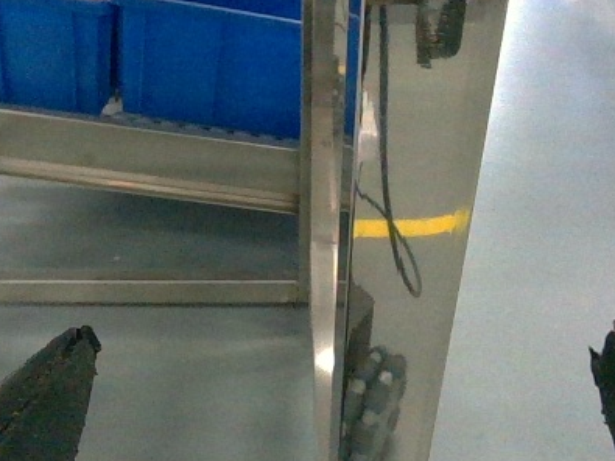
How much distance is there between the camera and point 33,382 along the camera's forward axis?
8.6 cm

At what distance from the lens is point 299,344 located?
0.93 metres

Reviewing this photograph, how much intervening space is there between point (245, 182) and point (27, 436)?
0.81 m

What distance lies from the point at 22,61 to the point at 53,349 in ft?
2.79

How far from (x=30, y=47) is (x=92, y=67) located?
8.4 cm

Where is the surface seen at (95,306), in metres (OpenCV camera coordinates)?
(-0.338, 0.120, 0.985)

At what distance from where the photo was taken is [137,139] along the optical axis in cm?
84.0

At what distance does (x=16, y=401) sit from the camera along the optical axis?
0.08m

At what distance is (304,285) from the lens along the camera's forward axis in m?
0.92

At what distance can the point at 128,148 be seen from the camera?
848 millimetres

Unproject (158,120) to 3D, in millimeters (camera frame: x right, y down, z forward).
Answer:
(-215, -157, 878)

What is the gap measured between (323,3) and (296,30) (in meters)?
0.16

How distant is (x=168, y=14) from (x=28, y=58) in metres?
0.20

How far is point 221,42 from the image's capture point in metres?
0.83

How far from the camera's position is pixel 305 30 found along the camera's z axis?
71.5cm

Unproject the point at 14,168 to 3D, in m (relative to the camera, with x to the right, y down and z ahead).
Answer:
(-0.416, -0.087, 0.866)

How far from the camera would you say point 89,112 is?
2.858ft
